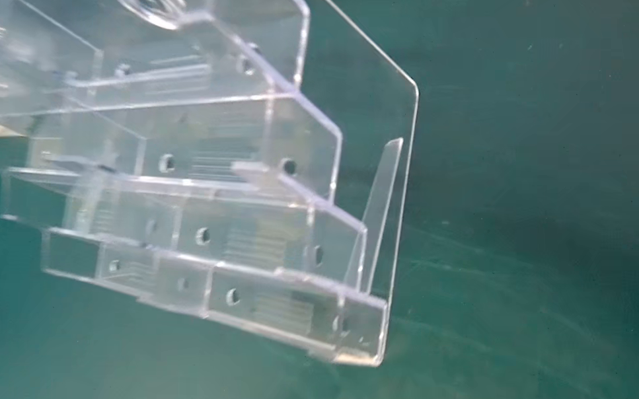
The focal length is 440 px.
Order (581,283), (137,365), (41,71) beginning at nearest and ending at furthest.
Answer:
(581,283)
(41,71)
(137,365)

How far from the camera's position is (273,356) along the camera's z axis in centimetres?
19.9

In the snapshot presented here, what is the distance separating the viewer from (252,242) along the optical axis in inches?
6.70

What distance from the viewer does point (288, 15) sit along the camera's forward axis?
12.5cm

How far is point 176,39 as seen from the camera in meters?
0.14

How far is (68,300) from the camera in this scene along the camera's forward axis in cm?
31.1

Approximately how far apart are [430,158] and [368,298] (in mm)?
55

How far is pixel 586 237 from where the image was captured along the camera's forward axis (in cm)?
13.0

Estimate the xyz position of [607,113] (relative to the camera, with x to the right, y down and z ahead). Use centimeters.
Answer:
(9.2, -2.5, 13.3)

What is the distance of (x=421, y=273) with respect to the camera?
16.2cm

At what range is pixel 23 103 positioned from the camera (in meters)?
0.22

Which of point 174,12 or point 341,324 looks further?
point 341,324

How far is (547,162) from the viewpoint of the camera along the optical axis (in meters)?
0.14

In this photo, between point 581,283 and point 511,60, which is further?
point 511,60

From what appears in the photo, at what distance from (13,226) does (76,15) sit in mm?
273

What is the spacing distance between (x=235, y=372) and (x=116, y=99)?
12.1 centimetres

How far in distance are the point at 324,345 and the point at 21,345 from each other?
0.27 m

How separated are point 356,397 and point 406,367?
0.083ft

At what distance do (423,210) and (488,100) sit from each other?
44mm

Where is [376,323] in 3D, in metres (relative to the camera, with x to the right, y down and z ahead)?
(0.023, 0.044, 0.165)

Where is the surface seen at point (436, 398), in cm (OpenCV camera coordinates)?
(4.3, 6.6, 15.1)

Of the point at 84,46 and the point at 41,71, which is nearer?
the point at 84,46

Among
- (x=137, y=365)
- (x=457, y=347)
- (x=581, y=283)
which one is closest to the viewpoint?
(x=581, y=283)
